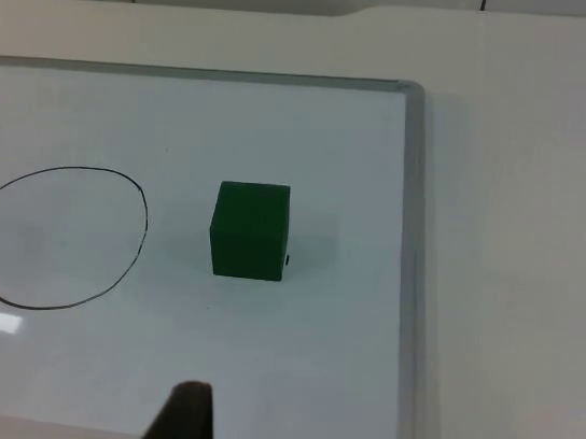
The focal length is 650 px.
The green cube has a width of 5.1 cm.
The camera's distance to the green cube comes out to 42.6 cm.
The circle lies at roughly 50.3 cm from the camera.
